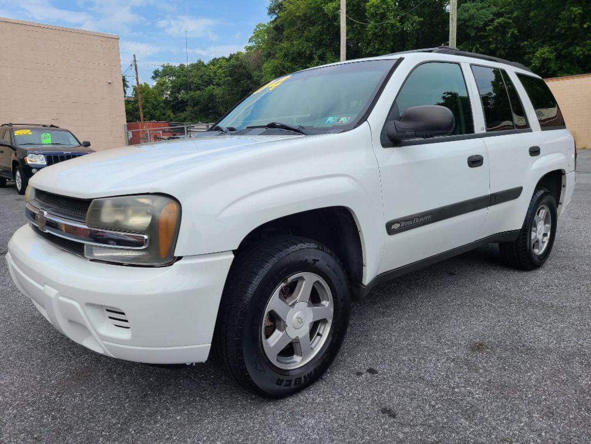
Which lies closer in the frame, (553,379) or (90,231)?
(90,231)

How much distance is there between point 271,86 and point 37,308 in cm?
224

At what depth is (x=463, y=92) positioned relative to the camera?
312cm

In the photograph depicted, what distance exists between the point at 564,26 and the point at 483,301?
30398 mm

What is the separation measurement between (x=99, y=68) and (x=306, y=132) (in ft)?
67.5

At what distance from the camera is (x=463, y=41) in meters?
30.7

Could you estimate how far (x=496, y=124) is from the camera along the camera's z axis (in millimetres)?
3318

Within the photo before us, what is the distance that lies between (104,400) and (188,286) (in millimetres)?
888

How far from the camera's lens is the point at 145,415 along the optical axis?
202 cm

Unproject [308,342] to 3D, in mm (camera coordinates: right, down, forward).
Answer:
(66, 590, 2193)

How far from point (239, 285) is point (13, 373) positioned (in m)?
1.46

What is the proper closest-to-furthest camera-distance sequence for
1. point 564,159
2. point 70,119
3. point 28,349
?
1. point 28,349
2. point 564,159
3. point 70,119

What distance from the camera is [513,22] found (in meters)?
28.9

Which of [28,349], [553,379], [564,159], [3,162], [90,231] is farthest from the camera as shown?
[3,162]

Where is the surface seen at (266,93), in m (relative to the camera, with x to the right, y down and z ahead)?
(-0.22, -0.98, 3.41)

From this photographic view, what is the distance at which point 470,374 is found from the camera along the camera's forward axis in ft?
7.54

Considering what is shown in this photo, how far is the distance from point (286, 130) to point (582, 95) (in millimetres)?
24742

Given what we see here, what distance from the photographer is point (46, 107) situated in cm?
1870

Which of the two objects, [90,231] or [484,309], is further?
[484,309]

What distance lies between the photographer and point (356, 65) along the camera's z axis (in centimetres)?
302

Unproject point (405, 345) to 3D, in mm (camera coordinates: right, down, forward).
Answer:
(644, 721, 2621)

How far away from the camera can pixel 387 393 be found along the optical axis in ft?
7.05

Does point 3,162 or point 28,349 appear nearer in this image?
point 28,349
